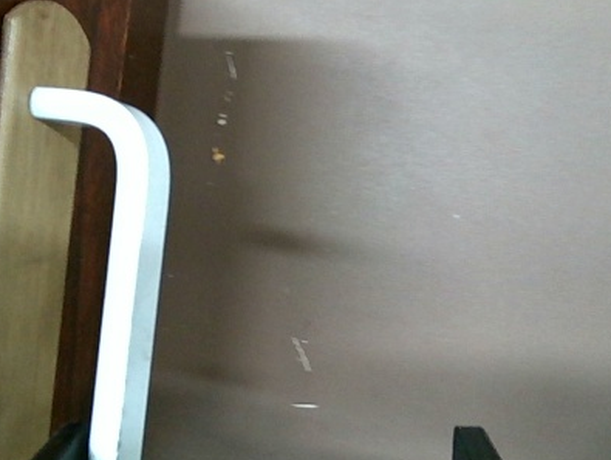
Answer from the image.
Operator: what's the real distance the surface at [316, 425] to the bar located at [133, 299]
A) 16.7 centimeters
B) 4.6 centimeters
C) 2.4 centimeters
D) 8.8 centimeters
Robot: A
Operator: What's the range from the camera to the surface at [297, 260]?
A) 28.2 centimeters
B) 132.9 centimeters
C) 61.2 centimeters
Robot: A
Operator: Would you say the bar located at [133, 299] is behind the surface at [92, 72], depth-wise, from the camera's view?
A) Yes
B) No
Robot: B
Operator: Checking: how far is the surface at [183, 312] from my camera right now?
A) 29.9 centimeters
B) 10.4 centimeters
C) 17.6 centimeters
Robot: A
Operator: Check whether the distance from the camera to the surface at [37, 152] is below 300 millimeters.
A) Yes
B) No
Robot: A
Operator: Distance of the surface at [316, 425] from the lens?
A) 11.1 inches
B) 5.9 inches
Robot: A
